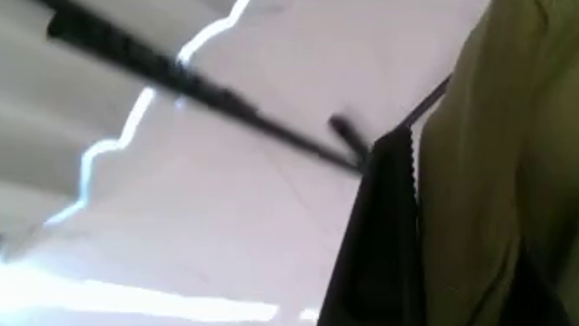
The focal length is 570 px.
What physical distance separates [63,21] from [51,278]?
1.190m

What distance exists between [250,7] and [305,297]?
0.721 meters

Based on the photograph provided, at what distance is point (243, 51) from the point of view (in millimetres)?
1404

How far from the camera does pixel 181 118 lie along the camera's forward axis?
1449 mm

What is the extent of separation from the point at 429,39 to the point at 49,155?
3.156 feet

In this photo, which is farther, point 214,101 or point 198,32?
point 198,32

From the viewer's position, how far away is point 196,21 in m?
1.423

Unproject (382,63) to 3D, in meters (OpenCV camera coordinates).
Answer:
(0.202, -0.214, 1.196)

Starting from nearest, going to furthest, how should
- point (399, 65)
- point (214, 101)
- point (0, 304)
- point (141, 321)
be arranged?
point (214, 101) → point (399, 65) → point (141, 321) → point (0, 304)

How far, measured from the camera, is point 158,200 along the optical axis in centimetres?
142.3

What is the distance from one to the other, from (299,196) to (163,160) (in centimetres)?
40.4

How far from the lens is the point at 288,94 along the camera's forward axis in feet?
4.285

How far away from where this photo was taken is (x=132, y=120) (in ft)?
4.968

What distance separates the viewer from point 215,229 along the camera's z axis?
4.312 ft

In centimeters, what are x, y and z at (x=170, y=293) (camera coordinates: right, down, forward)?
(-26.4, 29.9, 133.3)

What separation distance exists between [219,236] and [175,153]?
0.256 m

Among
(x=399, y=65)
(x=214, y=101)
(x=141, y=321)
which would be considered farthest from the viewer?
(x=141, y=321)

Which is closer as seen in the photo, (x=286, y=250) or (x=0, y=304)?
(x=286, y=250)

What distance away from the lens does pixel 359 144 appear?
1.161 metres

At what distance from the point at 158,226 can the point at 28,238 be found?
1.485 ft

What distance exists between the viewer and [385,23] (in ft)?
3.982

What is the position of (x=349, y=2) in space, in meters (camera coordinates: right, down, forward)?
(0.139, -0.366, 1.276)
